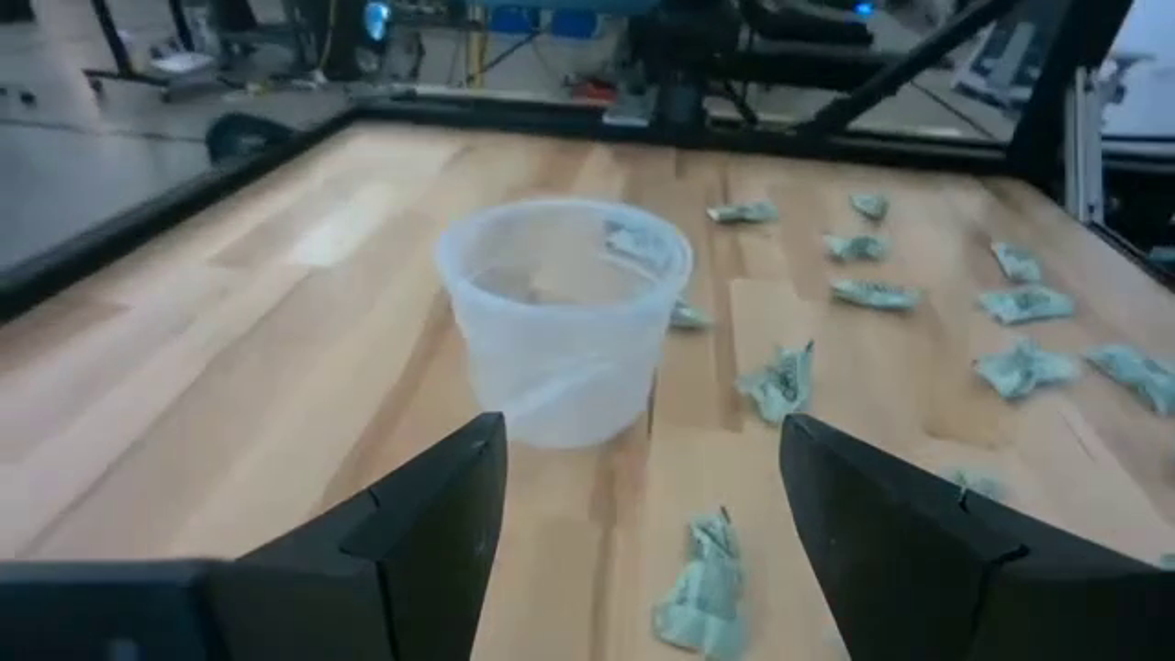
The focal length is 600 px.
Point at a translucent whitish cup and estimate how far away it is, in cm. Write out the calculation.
Position in the image: (564, 268)
Endpoints: (548, 201), (616, 434)
Span in the image = √((616 − 548)² + (434 − 201)²) = 243 px
True span ≈ 11.3 cm
Depth = focal length × true span / span in the image = 600 × 11.3 / 243 = 27.9 cm
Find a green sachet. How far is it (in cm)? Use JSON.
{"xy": [1124, 364], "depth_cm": 32.3}
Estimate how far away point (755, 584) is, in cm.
21.1
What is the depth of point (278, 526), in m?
0.221
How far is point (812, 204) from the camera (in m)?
0.491
